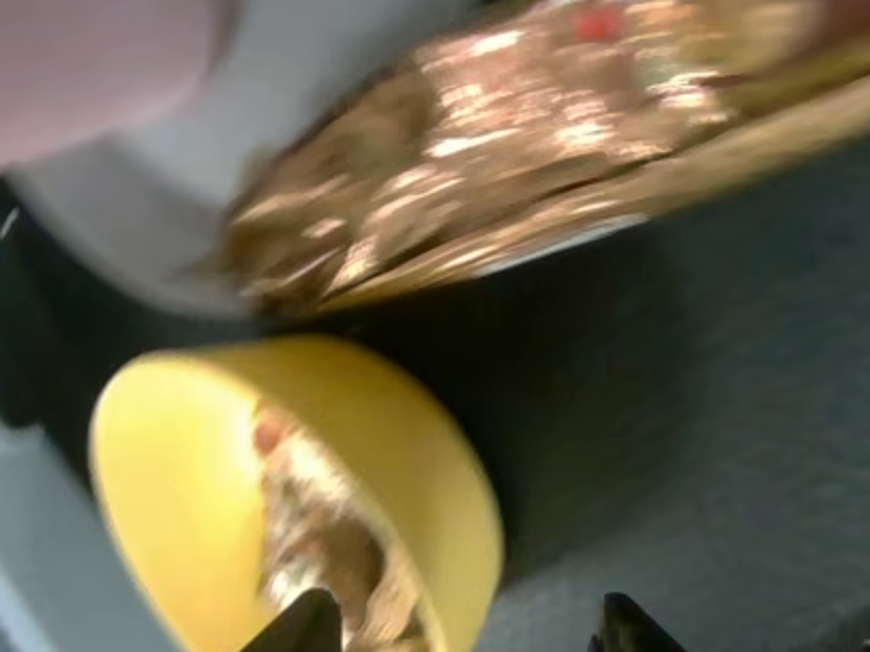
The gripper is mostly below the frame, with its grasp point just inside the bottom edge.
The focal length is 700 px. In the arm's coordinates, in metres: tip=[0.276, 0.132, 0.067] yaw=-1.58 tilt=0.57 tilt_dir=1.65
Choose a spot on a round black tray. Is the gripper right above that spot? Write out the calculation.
Round black tray: pixel (811, 419)
Spot straight below the gripper: (652, 393)
Error right in the picture ≈ 0.032 m
Error up in the picture ≈ 0.004 m
Picture right, in the arm's axes = (cos(yaw), sin(yaw)) = (cos(-1.58), sin(-1.58)) = (-0.009, -1.000)
Picture up, in the arm's axes = (-sin(yaw), cos(yaw)) = (1.000, -0.009)
Move = error right × picture right + error up × picture up = 0.032 × (-0.009, -1.000) + 0.004 × (1.000, -0.009) = (0.004, -0.032) m
Goal = tip + move = (0.276, 0.132) + (0.004, -0.032) = (0.280, 0.100) m
Distance to move = √(0.004² + (-0.032)²) = 0.032 m
Lined up (within 0.02 m)? 0.032 ≥ 0.02, so no
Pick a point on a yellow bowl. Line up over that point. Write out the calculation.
Yellow bowl: pixel (448, 502)
Spot straight below the gripper: (652, 393)
Error right in the picture ≈ -0.033 m
Error up in the picture ≈ -0.023 m
Picture right, in the arm's axes = (cos(yaw), sin(yaw)) = (cos(-1.58), sin(-1.58)) = (-0.009, -1.000)
Picture up, in the arm's axes = (-sin(yaw), cos(yaw)) = (1.000, -0.009)
Move = error right × picture right + error up × picture up = -0.033 × (-0.009, -1.000) + (-0.023) × (1.000, -0.009) = (-0.023, 0.033) m
Goal = tip + move = (0.276, 0.132) + (-0.023, 0.033) = (0.253, 0.165) m
Distance to move = √((-0.023)² + 0.033²) = 0.040 m
Lined up to begin with (within 0.02 m)? 0.040 ≥ 0.02, so no
